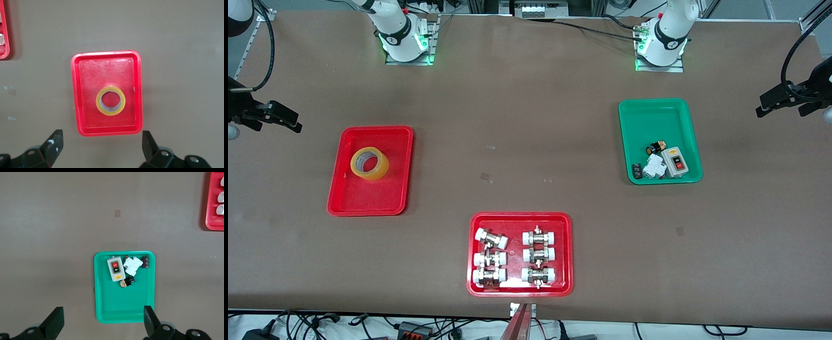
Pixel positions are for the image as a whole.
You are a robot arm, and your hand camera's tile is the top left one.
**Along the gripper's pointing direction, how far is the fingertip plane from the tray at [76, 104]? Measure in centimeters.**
roughly 36.5 centimeters

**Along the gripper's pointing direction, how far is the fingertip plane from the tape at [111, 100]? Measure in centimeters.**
roughly 39.2 centimeters

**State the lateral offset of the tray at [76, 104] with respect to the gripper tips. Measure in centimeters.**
left: 12.8 centimeters

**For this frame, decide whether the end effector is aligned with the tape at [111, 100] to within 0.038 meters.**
nope

